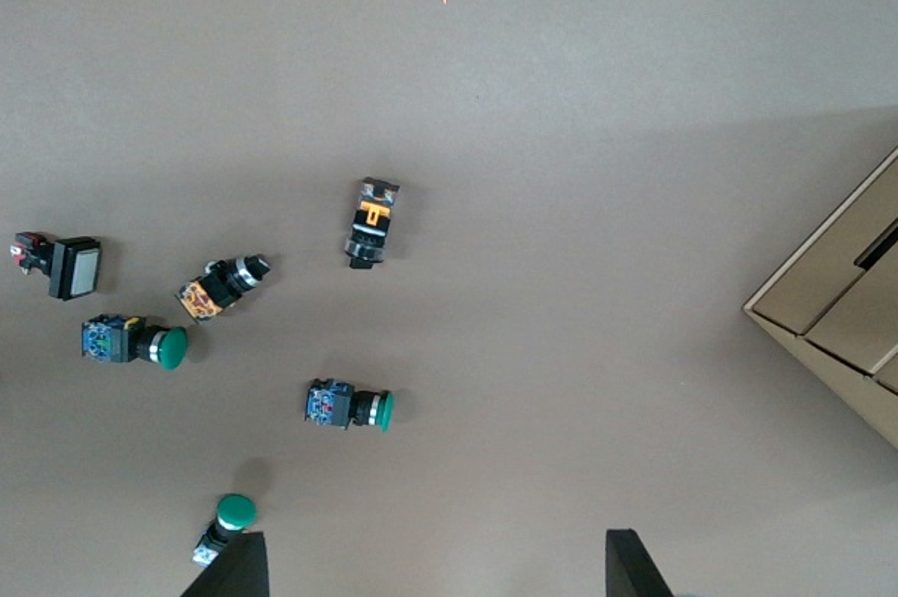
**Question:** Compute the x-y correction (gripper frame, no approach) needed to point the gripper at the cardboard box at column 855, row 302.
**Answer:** Right 30.7 cm and up 4.9 cm.

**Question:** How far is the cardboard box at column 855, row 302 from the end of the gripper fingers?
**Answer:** 41.9 cm.

